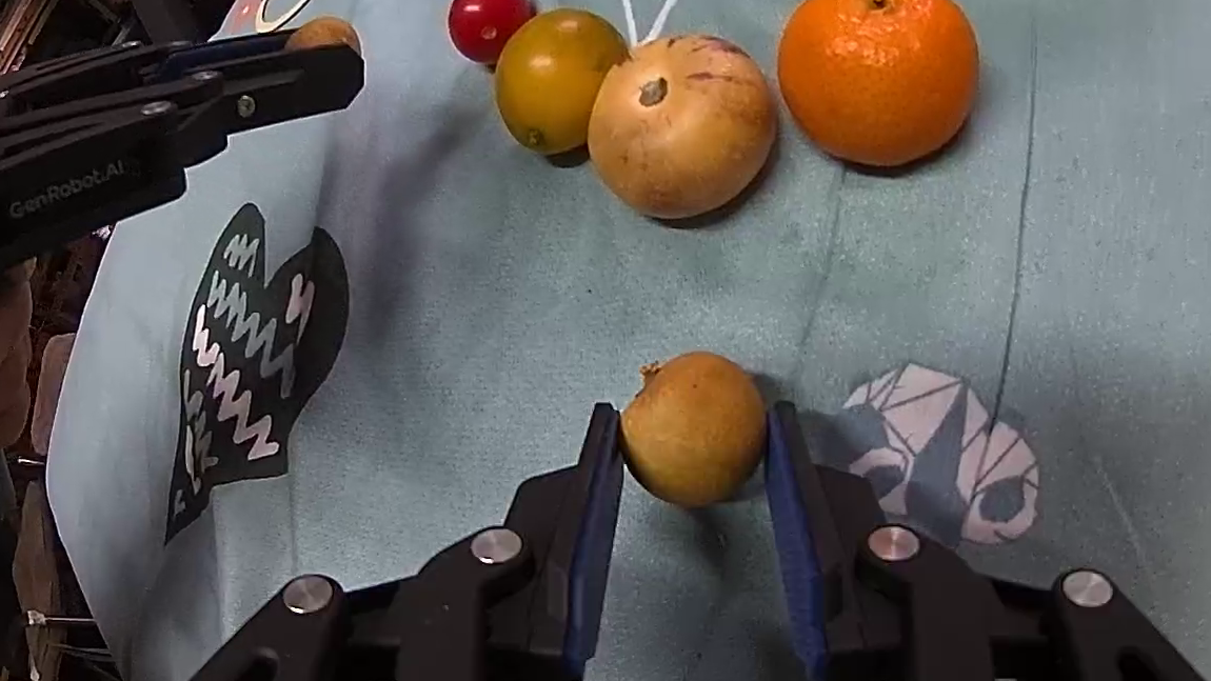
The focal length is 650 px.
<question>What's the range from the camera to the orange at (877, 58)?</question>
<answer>Approximately 4.7 in</answer>
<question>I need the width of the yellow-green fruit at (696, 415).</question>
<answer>Approximately 1.0 in</answer>
